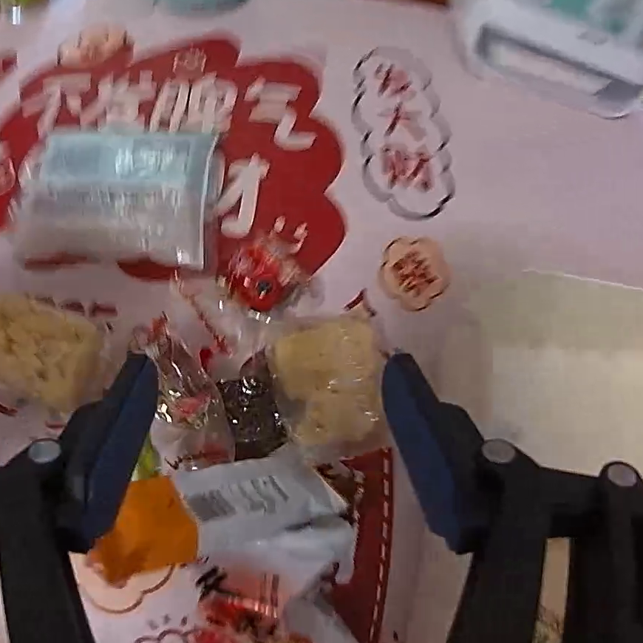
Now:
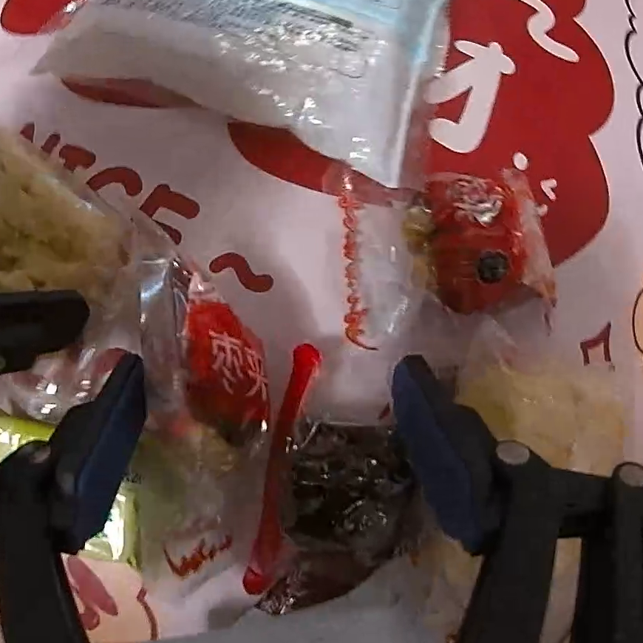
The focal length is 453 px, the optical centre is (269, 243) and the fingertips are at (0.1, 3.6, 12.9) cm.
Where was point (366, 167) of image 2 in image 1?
[187, 264]
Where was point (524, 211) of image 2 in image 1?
[268, 254]
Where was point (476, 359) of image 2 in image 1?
[279, 335]
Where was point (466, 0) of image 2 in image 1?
[233, 131]
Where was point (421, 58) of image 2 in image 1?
[204, 192]
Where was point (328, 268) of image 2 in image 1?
[190, 318]
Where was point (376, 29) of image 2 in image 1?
[176, 186]
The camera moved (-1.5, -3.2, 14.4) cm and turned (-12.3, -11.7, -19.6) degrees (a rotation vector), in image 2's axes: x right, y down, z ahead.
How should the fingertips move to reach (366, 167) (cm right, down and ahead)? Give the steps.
Match in image 1: (187, 264)
Lens distortion: small
With the camera's turn undone = (187, 264) rotated by (12.3, 11.7, 19.6) degrees = (293, 155)
Disparity in x = 293 − 366 = -73 px
Pixels from centre = 293 − 269 = 24 px
Depth = (focal length × move right − pixels from centre × move ahead) / disparity = (453 × (-1.5) − 24 × 14.4) / (-73) = (-679.5 − 345.6) / (-73) = -1025.1 / (-73) = 14.0 cm
Right of the camera = (x − centre x) × depth / focal length = (366 − 269) × 14.0 / 453 = 3.0 cm
Down from the camera = (y − centre y) × depth / focal length = (167 − 243) × 14.0 / 453 = -2.3 cm
From the fingertips = (right, down, depth) − fingertips = (3.0, -2.3, 14.0) − (0.1, 3.6, 12.9) = (2.9, -5.9, 1.1) cm
If I closed now, would that point be between the fingertips? no
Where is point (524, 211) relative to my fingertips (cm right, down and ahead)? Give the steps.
Match in image 1: (268, 254)
Lens distortion: too large to triangulate
Estimated depth ≈ 12.1 cm
Right of the camera ≈ 7.7 cm
Down from the camera ≈ -1.0 cm
From the fingertips = (right, down, depth) − fingertips = (7.7, -1.0, 12.1) − (0.1, 3.6, 12.9) = (7.6, -4.6, -0.8) cm
If I closed now, would that point be between the fingertips? no
